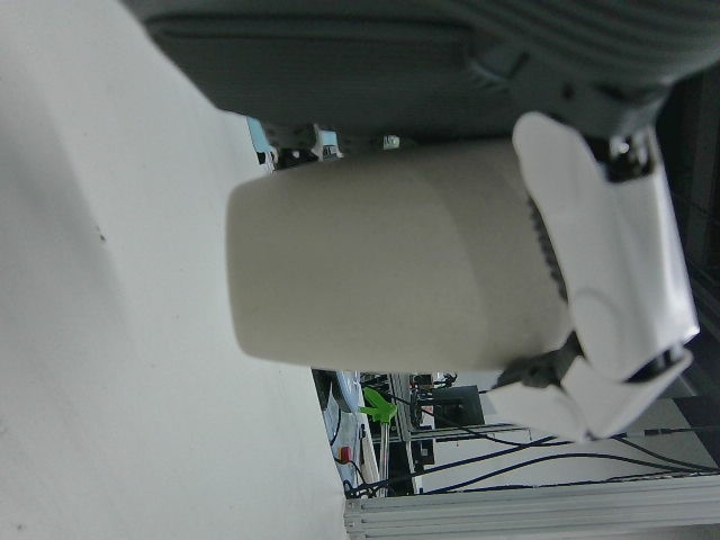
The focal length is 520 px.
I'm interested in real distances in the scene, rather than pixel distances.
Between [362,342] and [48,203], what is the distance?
20.5cm

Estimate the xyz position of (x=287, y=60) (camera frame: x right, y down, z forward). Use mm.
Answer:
(-13, -36, 90)

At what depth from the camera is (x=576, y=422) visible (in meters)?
0.104

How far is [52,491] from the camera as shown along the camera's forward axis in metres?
0.235

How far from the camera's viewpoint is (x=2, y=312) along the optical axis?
0.221m

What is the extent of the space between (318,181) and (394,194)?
20mm

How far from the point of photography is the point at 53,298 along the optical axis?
0.251m

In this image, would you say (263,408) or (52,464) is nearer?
(52,464)

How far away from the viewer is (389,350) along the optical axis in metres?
0.132

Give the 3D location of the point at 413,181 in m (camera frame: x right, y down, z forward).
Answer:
(0.011, -0.019, 0.115)

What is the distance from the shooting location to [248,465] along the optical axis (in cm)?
45.4

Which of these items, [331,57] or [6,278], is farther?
[6,278]

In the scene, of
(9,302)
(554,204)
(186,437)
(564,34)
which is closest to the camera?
(564,34)

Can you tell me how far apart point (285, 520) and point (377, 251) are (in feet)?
1.631

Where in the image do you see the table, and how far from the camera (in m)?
[135,326], 0.314 m

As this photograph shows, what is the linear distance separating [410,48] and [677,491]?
832mm

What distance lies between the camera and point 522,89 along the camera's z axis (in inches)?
2.99

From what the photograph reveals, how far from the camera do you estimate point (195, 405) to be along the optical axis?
376mm
